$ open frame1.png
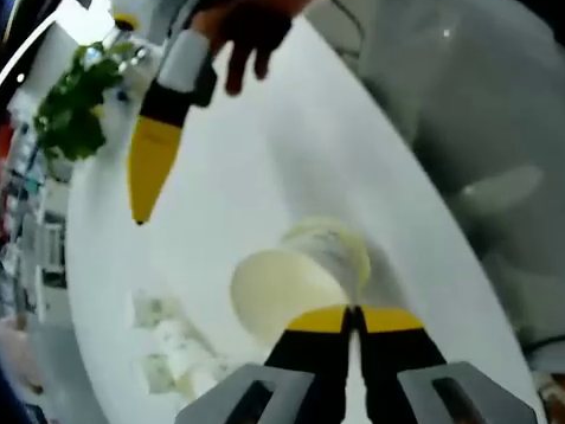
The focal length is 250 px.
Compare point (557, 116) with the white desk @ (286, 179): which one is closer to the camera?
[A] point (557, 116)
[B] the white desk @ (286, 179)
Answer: A
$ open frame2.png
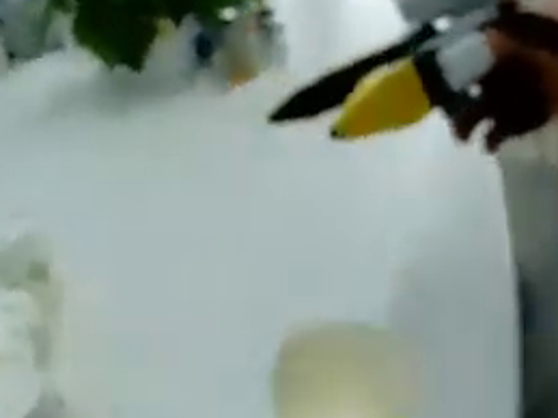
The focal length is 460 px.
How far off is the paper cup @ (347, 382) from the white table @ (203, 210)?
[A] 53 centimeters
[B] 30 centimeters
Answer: B
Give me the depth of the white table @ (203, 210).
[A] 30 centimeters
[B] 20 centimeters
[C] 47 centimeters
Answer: C
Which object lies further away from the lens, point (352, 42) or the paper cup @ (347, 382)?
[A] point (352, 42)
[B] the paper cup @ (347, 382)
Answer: A
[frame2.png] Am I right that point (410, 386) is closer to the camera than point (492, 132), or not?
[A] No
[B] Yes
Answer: B
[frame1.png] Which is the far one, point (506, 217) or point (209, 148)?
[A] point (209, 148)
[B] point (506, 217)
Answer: A
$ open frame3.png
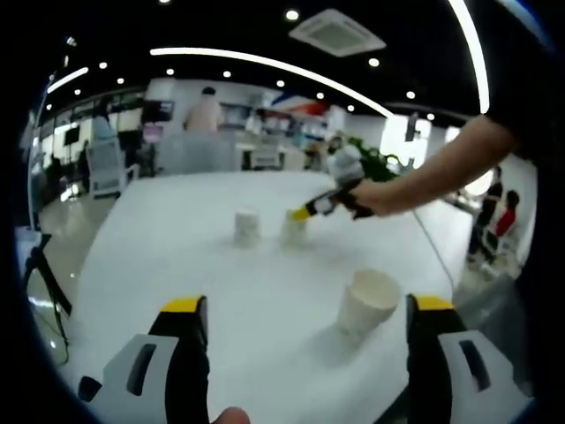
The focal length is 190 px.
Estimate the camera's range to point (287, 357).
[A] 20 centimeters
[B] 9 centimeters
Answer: A
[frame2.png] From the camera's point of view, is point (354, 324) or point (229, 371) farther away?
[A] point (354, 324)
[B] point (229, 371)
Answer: B
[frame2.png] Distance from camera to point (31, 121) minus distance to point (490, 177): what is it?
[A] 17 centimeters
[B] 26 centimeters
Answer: B
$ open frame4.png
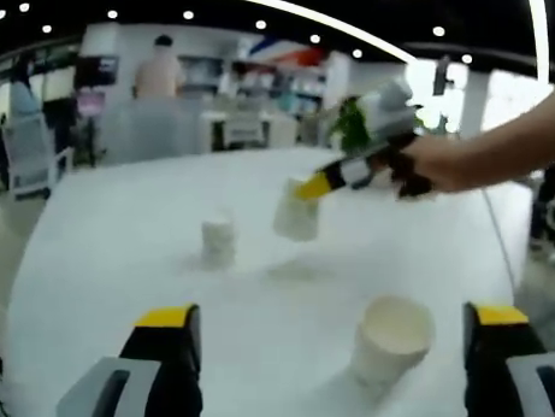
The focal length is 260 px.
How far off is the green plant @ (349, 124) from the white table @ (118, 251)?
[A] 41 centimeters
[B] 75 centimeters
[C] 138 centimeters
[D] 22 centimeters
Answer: B
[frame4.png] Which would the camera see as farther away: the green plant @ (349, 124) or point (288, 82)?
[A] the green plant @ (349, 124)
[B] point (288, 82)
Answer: B
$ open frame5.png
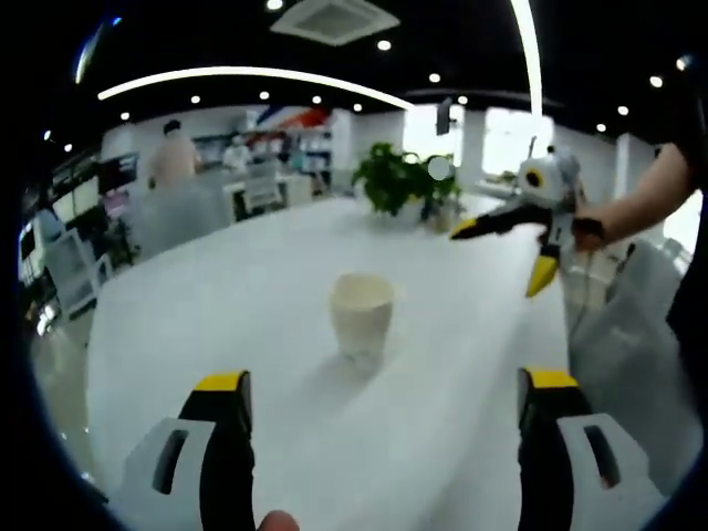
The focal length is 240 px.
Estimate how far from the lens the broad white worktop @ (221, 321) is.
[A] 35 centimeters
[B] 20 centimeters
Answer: A
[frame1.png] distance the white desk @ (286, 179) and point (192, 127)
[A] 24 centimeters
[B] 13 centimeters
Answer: A
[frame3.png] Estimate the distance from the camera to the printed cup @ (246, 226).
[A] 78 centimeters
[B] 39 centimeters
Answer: B
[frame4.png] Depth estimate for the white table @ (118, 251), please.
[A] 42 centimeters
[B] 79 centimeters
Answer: A
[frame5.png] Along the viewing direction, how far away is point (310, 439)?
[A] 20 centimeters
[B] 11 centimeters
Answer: A
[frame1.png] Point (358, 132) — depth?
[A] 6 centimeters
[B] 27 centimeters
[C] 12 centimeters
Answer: B
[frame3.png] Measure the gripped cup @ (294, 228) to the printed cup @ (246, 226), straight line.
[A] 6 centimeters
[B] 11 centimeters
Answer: B
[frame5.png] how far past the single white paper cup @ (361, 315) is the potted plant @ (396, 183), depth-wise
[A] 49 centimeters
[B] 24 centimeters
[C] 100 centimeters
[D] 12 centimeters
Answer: A
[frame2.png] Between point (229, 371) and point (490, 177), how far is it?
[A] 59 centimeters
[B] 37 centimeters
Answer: B
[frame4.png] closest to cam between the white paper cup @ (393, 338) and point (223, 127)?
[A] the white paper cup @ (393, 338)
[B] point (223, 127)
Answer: A
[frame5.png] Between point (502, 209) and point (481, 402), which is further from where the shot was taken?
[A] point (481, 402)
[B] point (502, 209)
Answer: B
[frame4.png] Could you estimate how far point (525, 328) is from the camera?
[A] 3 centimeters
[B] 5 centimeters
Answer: B
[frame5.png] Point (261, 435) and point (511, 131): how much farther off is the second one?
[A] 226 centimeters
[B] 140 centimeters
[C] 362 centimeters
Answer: C
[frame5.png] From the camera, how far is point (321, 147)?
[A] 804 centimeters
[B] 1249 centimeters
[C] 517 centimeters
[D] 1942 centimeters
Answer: C
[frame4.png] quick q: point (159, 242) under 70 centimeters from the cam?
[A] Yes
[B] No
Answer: A
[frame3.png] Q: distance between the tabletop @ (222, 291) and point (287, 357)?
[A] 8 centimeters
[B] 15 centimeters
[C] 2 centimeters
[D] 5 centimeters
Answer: B
